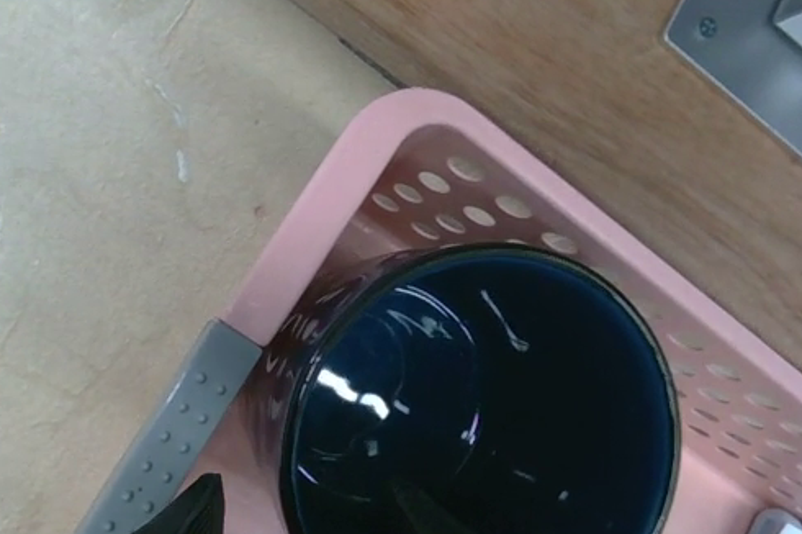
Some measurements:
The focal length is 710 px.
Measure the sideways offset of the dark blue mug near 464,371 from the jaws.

The sideways correction needed to align the end effector with the dark blue mug near 464,371 is 4.6 cm to the right.

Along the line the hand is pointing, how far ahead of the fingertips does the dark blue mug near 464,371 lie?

Along the gripper's pointing direction, the dark blue mug near 464,371 lies ahead of the fingertips by 5.5 cm.

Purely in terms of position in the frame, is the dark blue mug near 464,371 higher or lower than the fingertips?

In the frame, the dark blue mug near 464,371 appears higher than the fingertips.

